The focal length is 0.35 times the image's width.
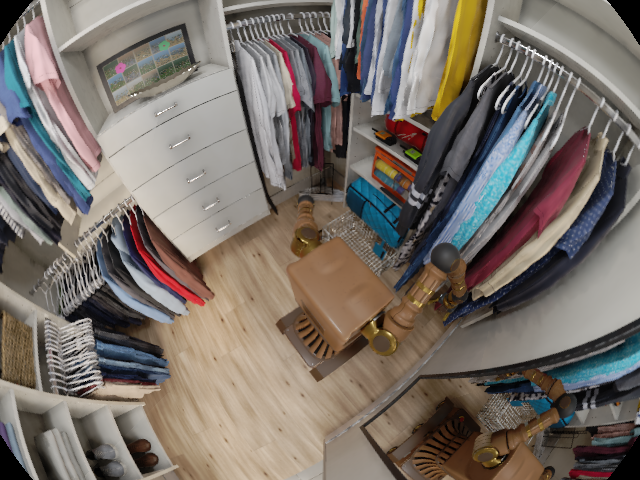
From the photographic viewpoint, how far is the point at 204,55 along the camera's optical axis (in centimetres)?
80.4

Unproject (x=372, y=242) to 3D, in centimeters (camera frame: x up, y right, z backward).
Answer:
(-2.0, 42.8, -180.6)

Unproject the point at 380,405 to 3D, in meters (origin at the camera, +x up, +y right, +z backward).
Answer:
(-0.960, 0.351, -1.031)

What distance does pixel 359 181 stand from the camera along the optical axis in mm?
1332

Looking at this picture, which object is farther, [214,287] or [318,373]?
[214,287]

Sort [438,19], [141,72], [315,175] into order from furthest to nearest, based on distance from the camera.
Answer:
[315,175] > [141,72] > [438,19]

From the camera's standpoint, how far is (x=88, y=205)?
54.9cm

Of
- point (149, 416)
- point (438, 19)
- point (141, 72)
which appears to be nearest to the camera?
point (438, 19)

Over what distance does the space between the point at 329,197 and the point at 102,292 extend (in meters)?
1.891

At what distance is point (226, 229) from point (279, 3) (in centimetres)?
132.1

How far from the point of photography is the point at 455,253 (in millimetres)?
556

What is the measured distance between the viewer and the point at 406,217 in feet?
2.722

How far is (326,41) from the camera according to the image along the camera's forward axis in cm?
77.0

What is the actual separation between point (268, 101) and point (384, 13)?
55.7 cm

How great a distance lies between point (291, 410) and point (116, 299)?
1272 millimetres

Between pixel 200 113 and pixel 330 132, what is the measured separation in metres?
0.708

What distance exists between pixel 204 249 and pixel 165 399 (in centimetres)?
120.5

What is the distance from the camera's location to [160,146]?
742mm

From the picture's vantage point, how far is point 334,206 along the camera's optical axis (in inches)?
79.64

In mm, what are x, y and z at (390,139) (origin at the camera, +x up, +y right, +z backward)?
(470, 330, -950)

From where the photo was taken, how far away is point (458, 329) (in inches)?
46.87

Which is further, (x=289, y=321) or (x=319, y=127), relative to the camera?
(x=289, y=321)
